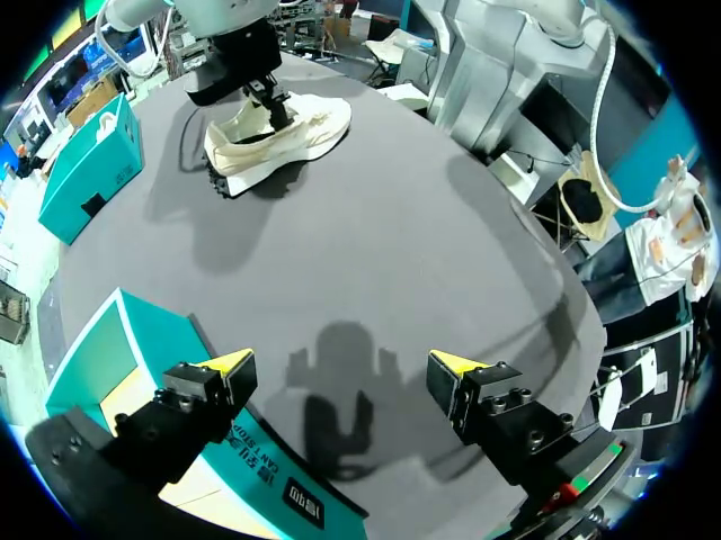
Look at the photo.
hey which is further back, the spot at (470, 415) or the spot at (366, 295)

The spot at (366, 295).

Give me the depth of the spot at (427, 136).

Roughly 44.8 centimeters.

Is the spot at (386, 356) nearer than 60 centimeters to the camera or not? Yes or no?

Yes.

